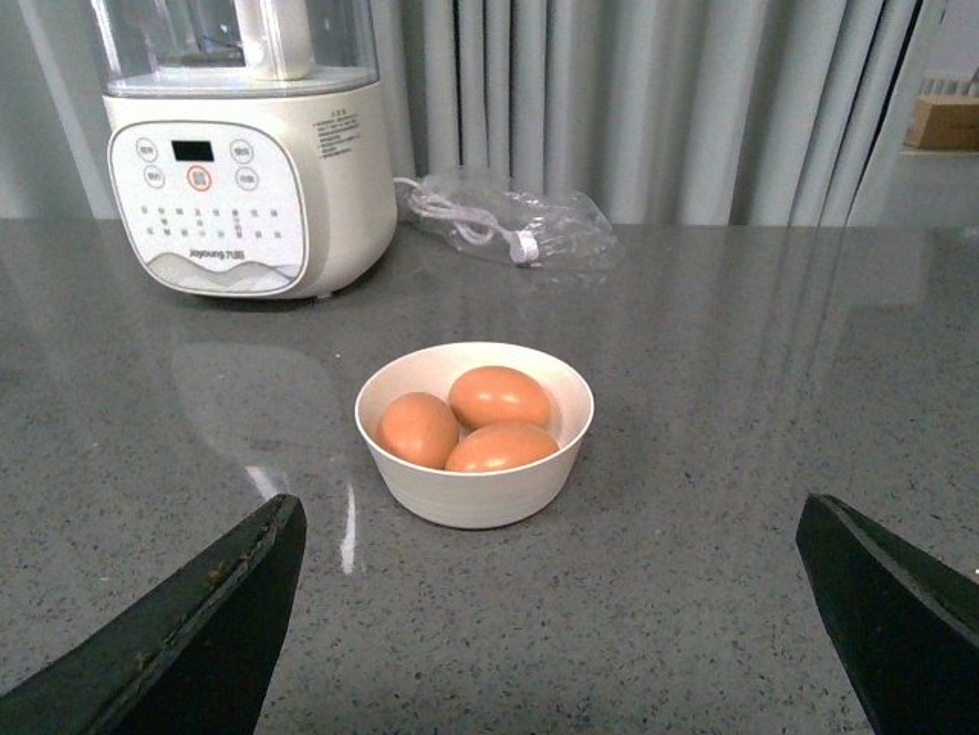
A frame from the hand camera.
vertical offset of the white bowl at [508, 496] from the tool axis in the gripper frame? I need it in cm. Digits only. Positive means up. -11.6
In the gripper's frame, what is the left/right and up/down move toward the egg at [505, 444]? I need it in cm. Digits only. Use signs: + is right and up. (-0.2, -9.8)
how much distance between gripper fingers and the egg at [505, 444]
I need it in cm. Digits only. 17.9
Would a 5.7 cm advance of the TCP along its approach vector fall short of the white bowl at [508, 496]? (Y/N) Y
